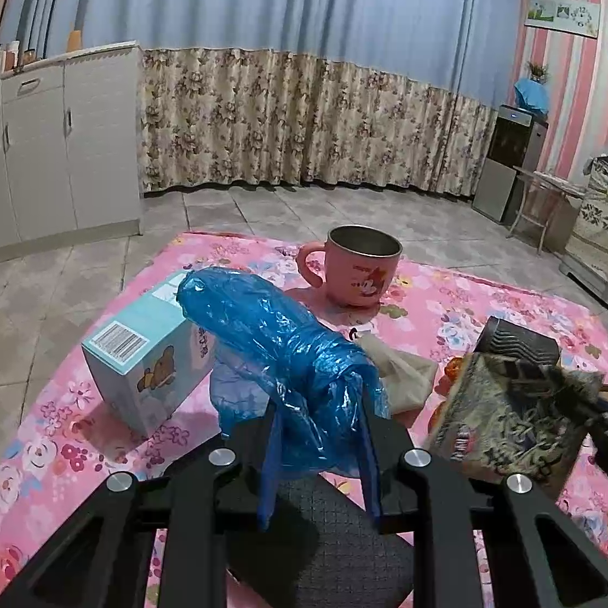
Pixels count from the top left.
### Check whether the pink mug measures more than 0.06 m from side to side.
yes

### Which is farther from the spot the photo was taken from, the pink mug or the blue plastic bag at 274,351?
The pink mug is further.

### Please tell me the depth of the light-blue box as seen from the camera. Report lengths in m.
Maybe 0.181 m.

